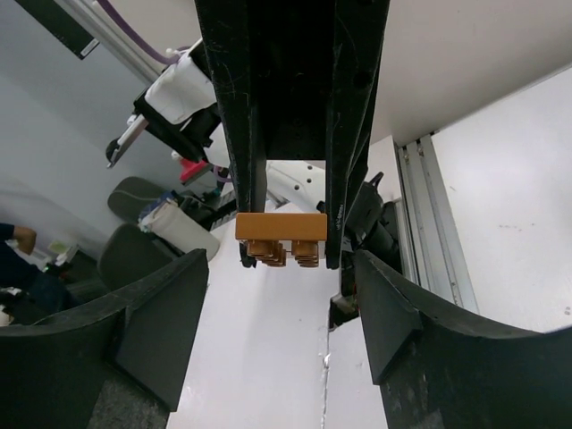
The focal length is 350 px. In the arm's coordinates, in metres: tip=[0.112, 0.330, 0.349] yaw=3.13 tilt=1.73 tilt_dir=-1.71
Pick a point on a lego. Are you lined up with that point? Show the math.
Lego: at (279, 226)
Where the gripper would land, going straight down: (280, 257)
Offset right in the image ≈ 0.019 m
Offset up in the image ≈ -0.015 m (as if seen from straight overhead; perspective puts the point's pixel above the landing spot)
Image right, in the arm's axes = (cos(yaw), sin(yaw)) = (cos(3.13), sin(3.13)) = (-1.000, 0.012)
Image up, in the arm's axes = (-sin(yaw), cos(yaw)) = (-0.012, -1.000)
Move = offset right · image right + offset up · image up = 0.019 · (-1.000, 0.012) + (-0.015) · (-0.012, -1.000) = (-0.019, 0.015) m
Target = tip + move = (0.112, 0.330) + (-0.019, 0.015) = (0.093, 0.345) m
Length of the move = √((-0.019)² + 0.015²) = 0.024 m
Lined up (within 0.02 m)? 0.024 ≥ 0.02, so no
